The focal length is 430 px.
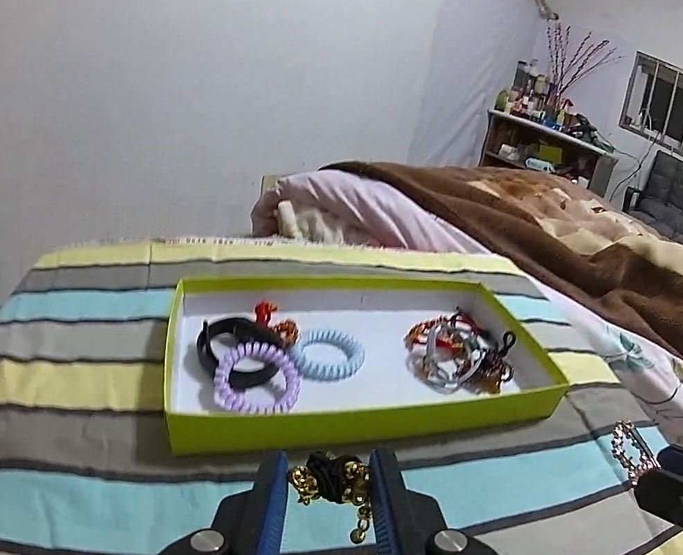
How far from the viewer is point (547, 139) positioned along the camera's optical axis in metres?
2.272

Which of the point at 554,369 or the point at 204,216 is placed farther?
the point at 204,216

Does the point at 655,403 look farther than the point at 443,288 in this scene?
Yes

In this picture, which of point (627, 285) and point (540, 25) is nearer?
point (627, 285)

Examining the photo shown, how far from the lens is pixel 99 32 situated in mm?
883

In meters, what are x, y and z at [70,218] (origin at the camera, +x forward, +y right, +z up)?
(1.059, -0.785, 0.206)

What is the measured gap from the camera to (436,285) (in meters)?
0.393

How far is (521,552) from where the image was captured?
0.186 m

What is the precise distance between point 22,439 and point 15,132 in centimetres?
105.6

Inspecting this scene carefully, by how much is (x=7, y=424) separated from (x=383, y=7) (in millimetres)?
1788

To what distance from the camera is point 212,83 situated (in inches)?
47.01

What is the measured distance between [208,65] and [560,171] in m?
2.005

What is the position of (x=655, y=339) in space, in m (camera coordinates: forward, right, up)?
(0.534, 0.497, -0.073)

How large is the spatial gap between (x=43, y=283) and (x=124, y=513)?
10.94 inches

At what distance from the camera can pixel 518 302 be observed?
44.4 cm

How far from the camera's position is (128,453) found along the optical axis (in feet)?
0.673

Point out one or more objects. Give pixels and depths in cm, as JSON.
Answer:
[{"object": "striped cloth", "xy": [57, 483], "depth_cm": 17.4}, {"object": "green box", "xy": [368, 421], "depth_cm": 23.3}]

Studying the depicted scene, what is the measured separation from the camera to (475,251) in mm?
636
